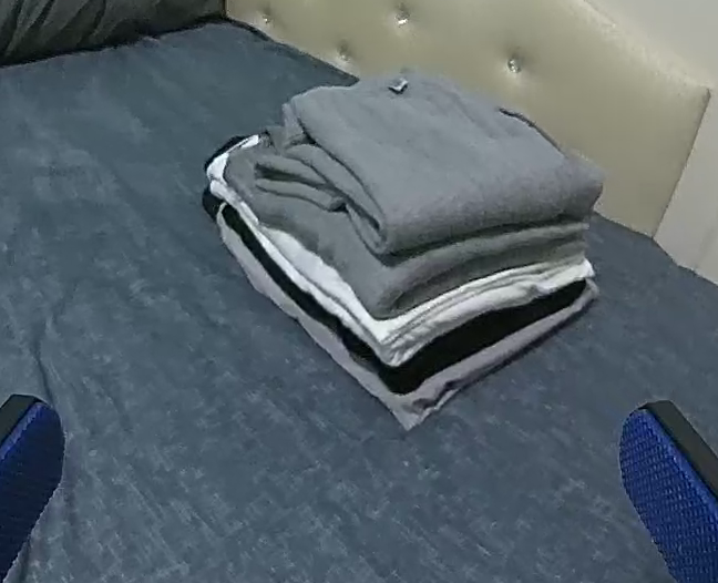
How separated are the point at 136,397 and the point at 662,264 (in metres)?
0.579

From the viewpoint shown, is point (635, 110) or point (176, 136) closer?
point (635, 110)

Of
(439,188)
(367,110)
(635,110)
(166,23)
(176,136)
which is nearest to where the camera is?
(439,188)

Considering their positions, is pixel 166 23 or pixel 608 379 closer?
pixel 608 379

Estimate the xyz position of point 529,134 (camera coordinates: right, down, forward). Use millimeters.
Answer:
(150, -135, 572)

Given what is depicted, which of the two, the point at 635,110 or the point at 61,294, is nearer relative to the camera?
the point at 61,294

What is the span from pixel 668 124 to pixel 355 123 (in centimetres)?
38.7

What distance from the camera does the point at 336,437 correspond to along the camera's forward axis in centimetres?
54.2

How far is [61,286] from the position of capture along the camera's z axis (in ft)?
2.065

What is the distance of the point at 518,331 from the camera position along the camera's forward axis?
0.609 m

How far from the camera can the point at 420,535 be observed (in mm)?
473

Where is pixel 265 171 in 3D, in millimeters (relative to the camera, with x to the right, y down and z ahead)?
(-89, -114, 638)

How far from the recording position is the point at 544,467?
526 millimetres

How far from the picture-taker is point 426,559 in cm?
45.8

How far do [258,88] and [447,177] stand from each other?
1.856 feet

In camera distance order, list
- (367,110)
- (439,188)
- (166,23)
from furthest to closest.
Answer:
(166,23) > (367,110) > (439,188)

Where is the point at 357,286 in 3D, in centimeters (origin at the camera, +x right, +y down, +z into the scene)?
(-0.1, -0.4, 51.7)

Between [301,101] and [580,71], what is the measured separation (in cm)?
35.8

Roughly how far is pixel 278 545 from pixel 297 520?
0.026 meters

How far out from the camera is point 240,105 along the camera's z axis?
94.0 cm

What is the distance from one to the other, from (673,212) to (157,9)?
2.808 feet

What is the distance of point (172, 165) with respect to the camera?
816mm

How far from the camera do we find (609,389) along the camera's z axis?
23.21 inches
